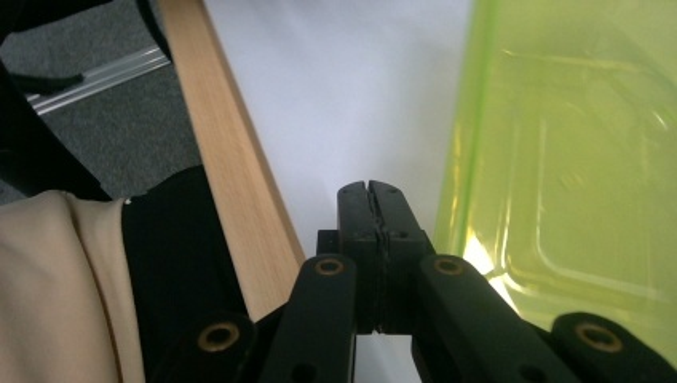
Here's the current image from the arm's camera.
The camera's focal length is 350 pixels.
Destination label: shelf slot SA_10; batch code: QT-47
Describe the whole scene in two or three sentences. A black gripper with closed jaws points over a white surface with a light wooden edge. A translucent yellow-green plastic container sits on the right. On the left, beyond the edge, there is grey flooring along with some beige and black fabric.
The surface at <133, 69> closer than the surface at <251, 34>? Reply YES or NO. NO
What is the true 3D distance from the box located at <567, 184> to the surface at <110, 75> (m)? 1.189
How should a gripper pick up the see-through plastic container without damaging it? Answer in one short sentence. Grip it gently by its rim or wall so the thin plastic doesn't bend or crack.
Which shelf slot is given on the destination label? SA_10
The box located at <567, 184> is how far from the camera (m)? 0.145
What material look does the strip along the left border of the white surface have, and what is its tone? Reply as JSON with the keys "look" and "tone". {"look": "wood grain", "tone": "light brown"}
